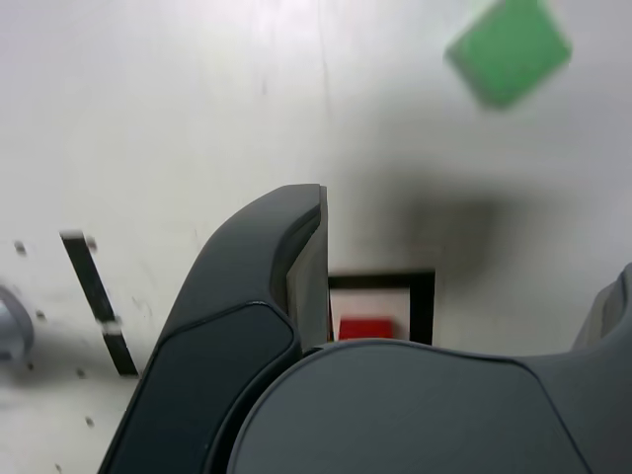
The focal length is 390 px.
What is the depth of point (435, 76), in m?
0.23
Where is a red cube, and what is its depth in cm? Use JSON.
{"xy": [365, 327], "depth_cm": 29.6}
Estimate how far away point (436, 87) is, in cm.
22.9
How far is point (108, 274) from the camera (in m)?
0.32
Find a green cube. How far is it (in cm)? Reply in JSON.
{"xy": [508, 49], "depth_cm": 19.9}
